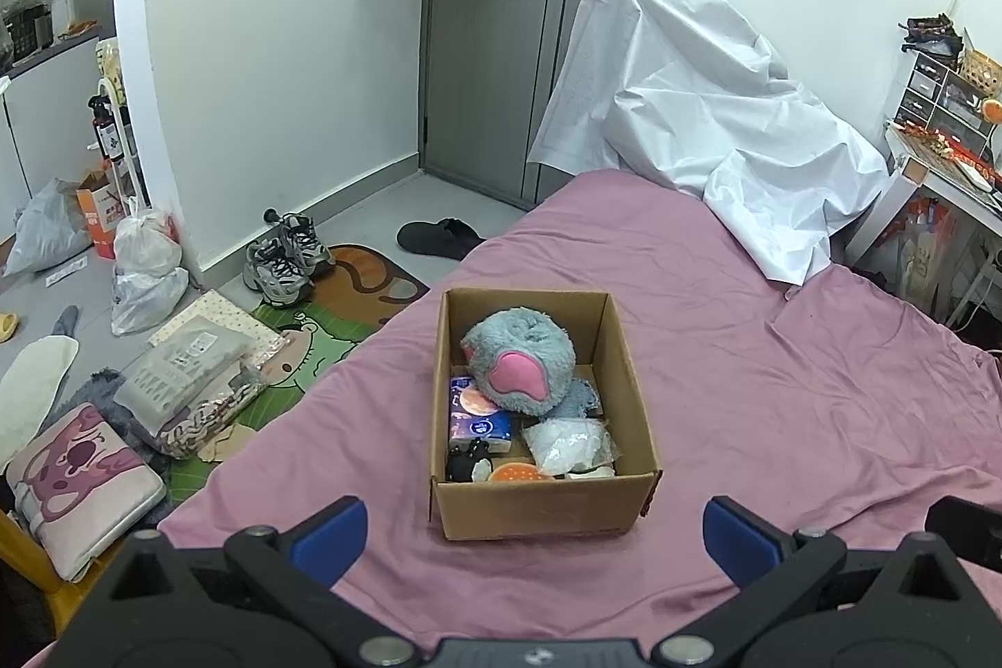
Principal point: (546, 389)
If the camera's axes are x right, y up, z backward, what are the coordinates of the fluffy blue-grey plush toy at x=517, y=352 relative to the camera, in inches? (-0.6, 0.8, -16.2)
